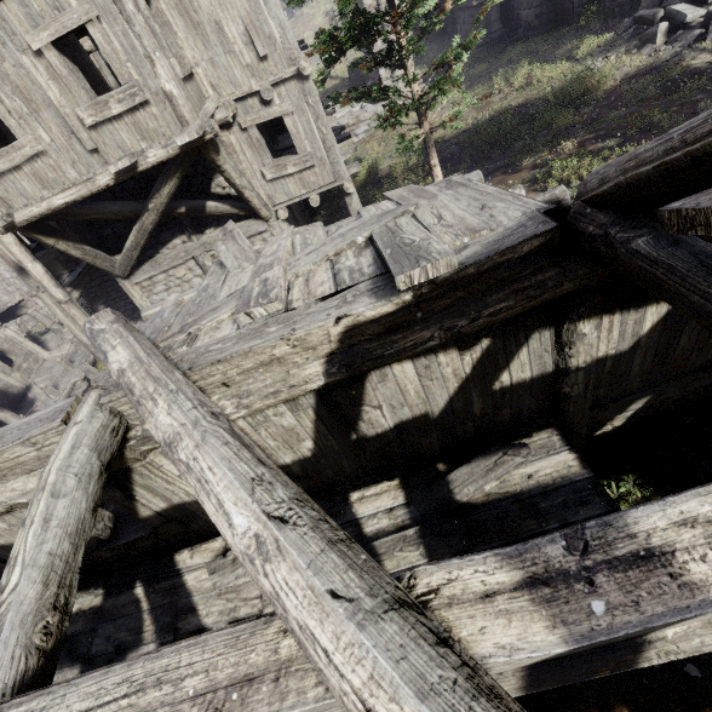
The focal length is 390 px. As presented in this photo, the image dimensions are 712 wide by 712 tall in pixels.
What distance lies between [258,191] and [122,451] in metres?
8.52

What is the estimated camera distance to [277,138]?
54.8 ft

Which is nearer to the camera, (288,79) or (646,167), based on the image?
(646,167)

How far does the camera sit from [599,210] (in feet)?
9.98

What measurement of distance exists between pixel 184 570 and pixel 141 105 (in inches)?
319

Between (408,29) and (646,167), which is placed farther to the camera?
(408,29)

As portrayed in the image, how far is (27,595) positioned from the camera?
90.4 inches

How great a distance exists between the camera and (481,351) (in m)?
4.12

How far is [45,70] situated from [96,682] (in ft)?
30.1

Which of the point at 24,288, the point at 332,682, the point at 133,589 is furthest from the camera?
the point at 24,288

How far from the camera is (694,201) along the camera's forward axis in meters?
1.85

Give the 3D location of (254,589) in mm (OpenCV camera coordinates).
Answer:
(-1327, 3038, 5025)

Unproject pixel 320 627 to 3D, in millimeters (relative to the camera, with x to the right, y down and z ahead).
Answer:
(-133, 997, 1423)

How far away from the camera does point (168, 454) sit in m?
2.34

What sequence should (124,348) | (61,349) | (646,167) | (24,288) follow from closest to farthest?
1. (646,167)
2. (124,348)
3. (61,349)
4. (24,288)

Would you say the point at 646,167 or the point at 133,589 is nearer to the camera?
the point at 646,167

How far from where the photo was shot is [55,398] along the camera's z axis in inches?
616

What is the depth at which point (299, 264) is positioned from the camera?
4.30 meters

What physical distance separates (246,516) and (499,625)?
3.78 ft

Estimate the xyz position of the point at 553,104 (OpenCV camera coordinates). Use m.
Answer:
(6.40, -8.16, 12.76)

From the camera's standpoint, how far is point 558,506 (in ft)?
15.0

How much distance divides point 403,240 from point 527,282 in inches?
46.3

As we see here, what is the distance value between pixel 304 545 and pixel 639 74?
16.8 metres
